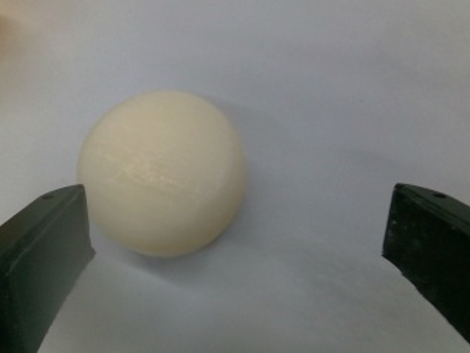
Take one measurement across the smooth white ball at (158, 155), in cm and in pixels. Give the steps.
Real span ≈ 6.5 cm
Edge pixels: (140, 95), (188, 251)
Span in the image = √((188 − 140)² + (251 − 95)²) = 163 px
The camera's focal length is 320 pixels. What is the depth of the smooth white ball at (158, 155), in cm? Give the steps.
Depth = focal length × real span ÷ span in the image = 320 × 6.5 ÷ 163 = 12.8 cm
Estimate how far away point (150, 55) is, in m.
0.183
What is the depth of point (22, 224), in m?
0.071
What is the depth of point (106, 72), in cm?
18.2
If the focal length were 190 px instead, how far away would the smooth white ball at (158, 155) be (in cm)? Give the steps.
Depth = focal length × real span ÷ span in the image = 190 × 6.5 ÷ 163 = 7.6 cm
